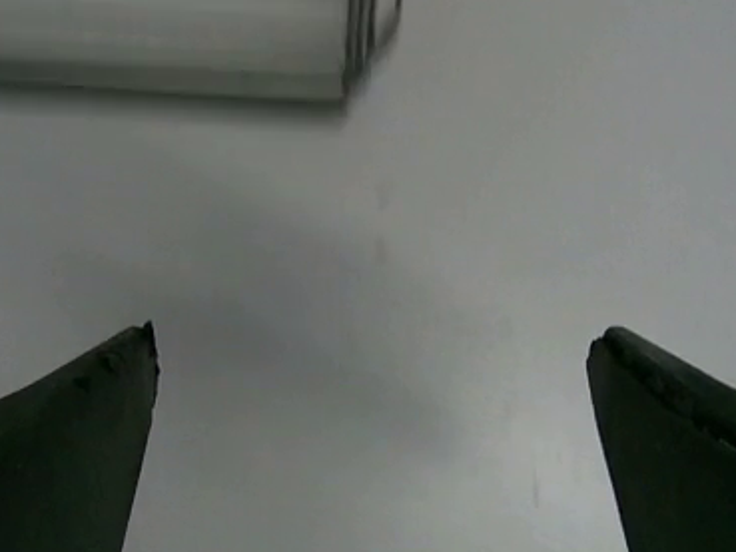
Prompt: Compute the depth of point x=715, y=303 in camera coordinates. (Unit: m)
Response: 0.367m

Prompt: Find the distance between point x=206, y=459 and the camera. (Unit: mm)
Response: 359mm

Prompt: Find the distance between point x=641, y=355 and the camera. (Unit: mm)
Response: 122mm

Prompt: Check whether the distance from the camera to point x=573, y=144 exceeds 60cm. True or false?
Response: false

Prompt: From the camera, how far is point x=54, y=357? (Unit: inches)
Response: 14.3in

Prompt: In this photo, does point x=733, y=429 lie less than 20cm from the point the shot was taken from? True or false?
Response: true

